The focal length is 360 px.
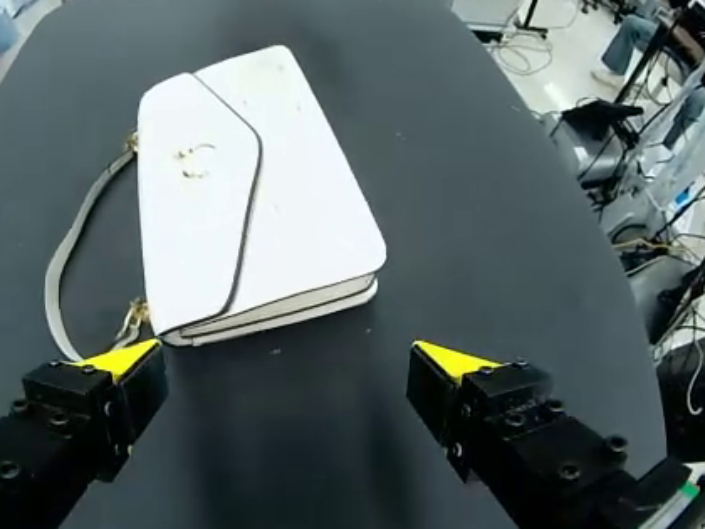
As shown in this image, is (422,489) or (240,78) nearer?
(422,489)

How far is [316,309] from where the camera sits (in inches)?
7.77

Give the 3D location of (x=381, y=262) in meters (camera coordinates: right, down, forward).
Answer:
(0.015, -0.001, 0.176)

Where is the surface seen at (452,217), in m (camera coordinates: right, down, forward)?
(0.076, -0.033, 0.259)

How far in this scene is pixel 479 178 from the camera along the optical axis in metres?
0.274

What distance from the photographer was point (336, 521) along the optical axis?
0.581 feet

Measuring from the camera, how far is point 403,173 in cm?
26.9

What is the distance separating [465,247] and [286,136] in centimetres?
14.7

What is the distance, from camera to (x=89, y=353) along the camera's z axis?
0.635ft

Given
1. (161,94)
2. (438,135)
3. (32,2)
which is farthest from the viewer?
(32,2)

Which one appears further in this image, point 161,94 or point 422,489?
point 161,94

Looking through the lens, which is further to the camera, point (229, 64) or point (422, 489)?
point (229, 64)

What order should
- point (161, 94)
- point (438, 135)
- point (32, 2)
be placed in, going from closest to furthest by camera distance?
point (161, 94)
point (438, 135)
point (32, 2)

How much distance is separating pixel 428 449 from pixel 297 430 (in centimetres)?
8.2

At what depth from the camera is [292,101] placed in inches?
8.31

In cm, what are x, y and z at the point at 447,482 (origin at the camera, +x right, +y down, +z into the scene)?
(6.6, 13.9, 19.1)

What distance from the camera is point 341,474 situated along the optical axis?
18.9cm

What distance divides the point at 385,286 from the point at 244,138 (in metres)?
0.130

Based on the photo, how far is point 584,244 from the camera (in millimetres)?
263

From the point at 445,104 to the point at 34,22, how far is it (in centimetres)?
371.0

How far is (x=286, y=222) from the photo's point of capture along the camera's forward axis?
179mm

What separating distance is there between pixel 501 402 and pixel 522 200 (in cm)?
23.8

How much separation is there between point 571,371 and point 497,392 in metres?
0.205
